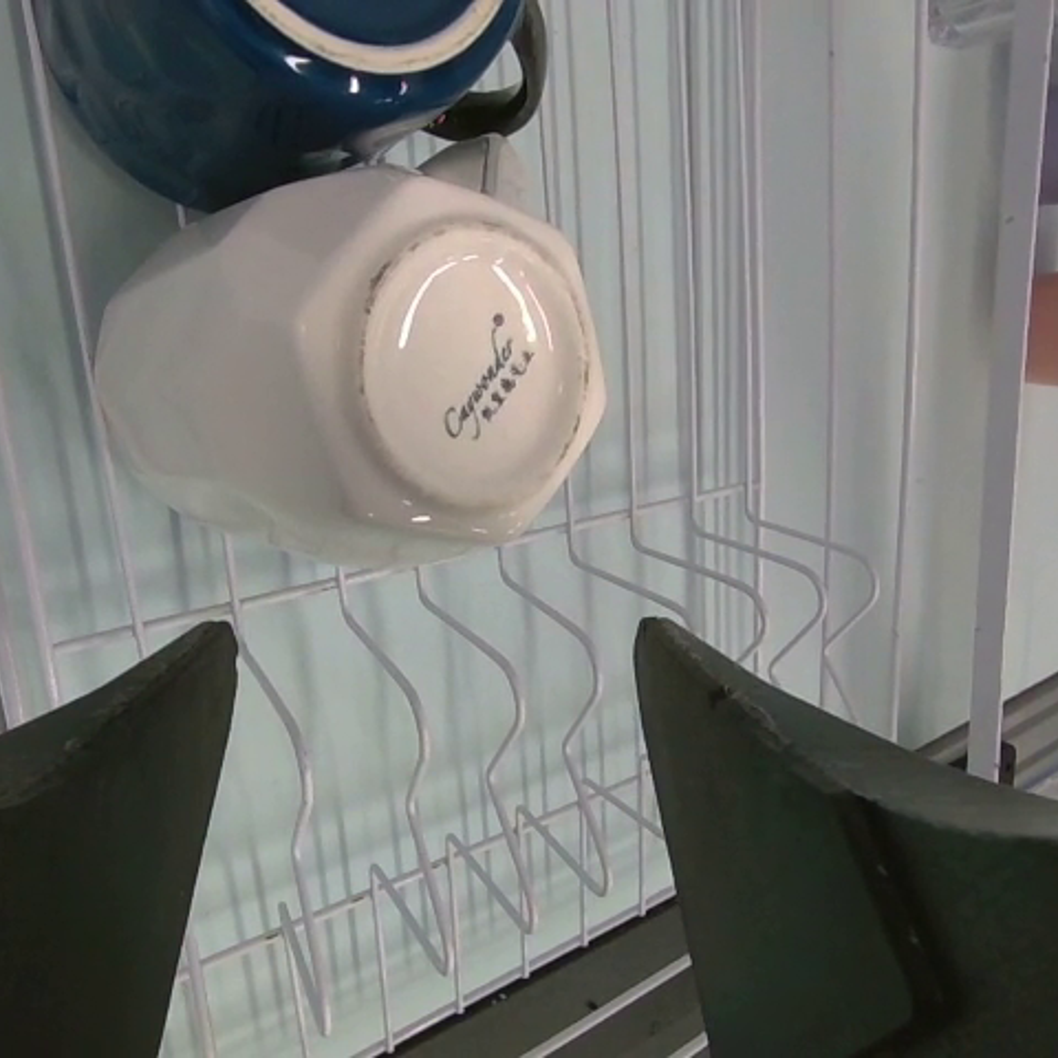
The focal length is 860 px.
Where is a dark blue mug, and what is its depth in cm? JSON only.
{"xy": [223, 100], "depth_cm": 16.3}
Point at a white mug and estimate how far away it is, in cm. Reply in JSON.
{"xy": [351, 373], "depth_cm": 13.2}
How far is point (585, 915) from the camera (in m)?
0.363
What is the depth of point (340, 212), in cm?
13.7
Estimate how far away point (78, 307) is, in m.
0.225
